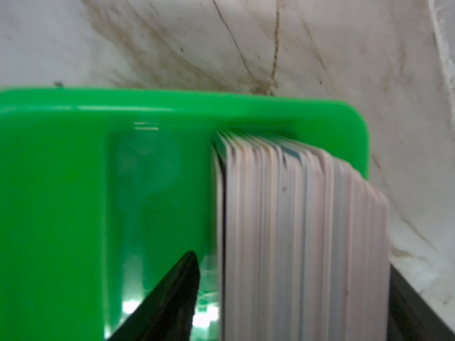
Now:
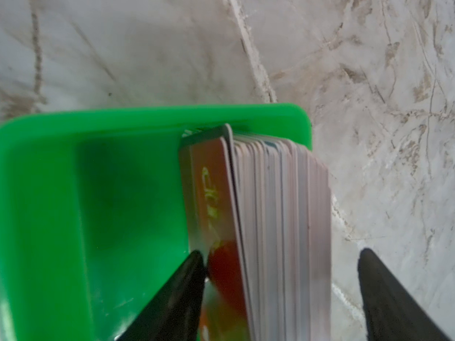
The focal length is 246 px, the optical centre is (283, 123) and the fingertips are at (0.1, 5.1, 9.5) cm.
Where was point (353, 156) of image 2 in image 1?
out of view
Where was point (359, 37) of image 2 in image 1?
out of view
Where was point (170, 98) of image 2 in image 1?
[365, 89]
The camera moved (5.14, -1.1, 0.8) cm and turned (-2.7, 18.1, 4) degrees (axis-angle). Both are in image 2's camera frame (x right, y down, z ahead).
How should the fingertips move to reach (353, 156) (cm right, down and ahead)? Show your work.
Same point in image 1: out of view, so can't triangulate
Depth by eye ≈ 17.7 cm
Right of the camera ≈ 5.1 cm
Down from the camera ≈ 2.2 cm
From the fingertips = (right, down, depth) - fingertips = (5.1, 2.2, 17.7) - (0.1, 5.1, 9.5) = (5.0, -2.9, 8.2) cm
Is that point where the fingertips would close? no
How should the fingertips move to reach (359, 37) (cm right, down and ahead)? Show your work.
Same point in image 1: out of view, so can't triangulate
Depth by eye ≈ 17.0 cm
Right of the camera ≈ 5.3 cm
Down from the camera ≈ -5.5 cm
From the fingertips = (right, down, depth) - fingertips = (5.3, -5.5, 17.0) - (0.1, 5.1, 9.5) = (5.2, -10.6, 7.5) cm
Is that point where the fingertips would close? no
